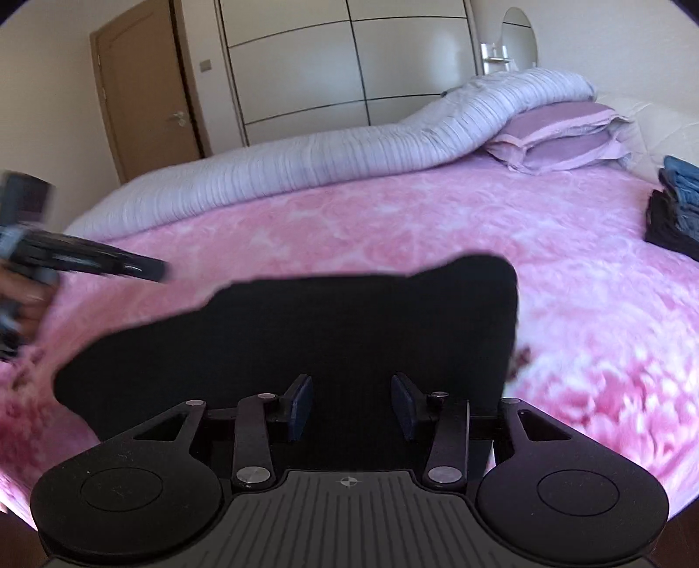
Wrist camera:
Point (244, 421) has a depth from the camera of eight centimetres.
Point (102, 115) has a depth from the camera of one hundred fifty-seven centimetres.
Point (130, 135) has a depth from the camera of one hundred sixty-nine centimetres.
